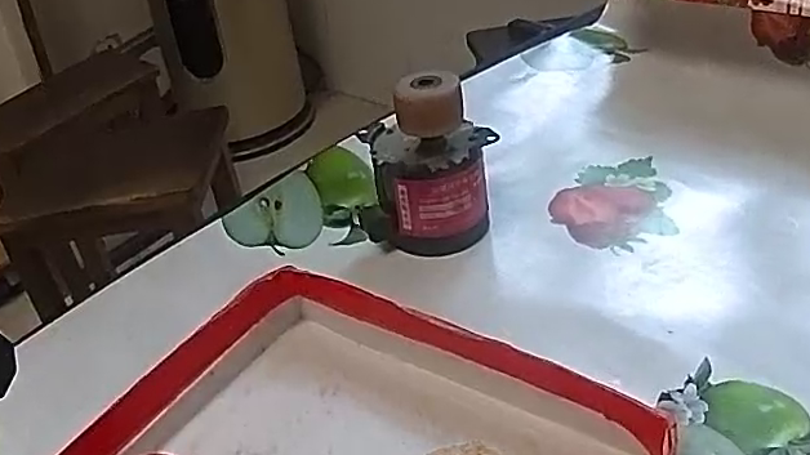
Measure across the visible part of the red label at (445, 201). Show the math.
Real size ≈ 4.7 cm
Endpoints: (396, 214), (485, 192)
Size in pixels = sqrt((485 - 396)^2 + (214 - 192)^2) = 92 px
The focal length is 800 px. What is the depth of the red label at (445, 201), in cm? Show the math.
Depth = focal length * real size / size in pixels = 800 * 4.7 / 92 = 40.9 cm
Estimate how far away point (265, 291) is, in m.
0.364
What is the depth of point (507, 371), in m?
0.319
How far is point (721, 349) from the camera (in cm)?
34.6
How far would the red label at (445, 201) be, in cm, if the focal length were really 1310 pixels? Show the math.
Depth = focal length * real size / size in pixels = 1310 * 4.7 / 92 = 66.9 cm
